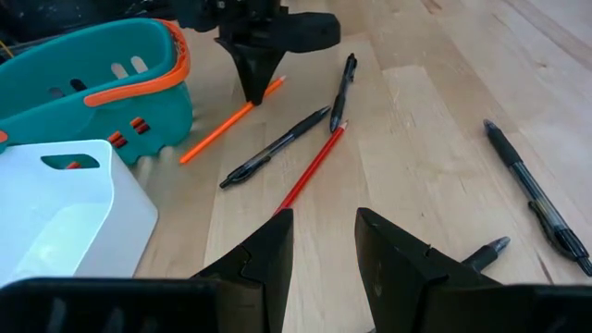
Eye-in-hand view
Query: Suppose you drive the end effector forward by 4 inches. Would you still come up short of the black pen at (247, 169)?
Result: Yes.
Query: in my own camera frame should I move up or down so I'm pointing straight at the teal basket at (132, 50)
Result: up
Query: The red pencil at (331, 141) within 10 inches of the fingers' ends?
Result: Yes.
Query: is the teal basket at (132, 50) on the gripper's right side
Result: No.
Query: my fingertips and the orange pencil at (183, 157): how far apart? (in inches) Number only.
Result: 10.1
Query: The black pen at (247, 169), left or right of the fingertips, and how much? (in inches)
Result: 2.4 left
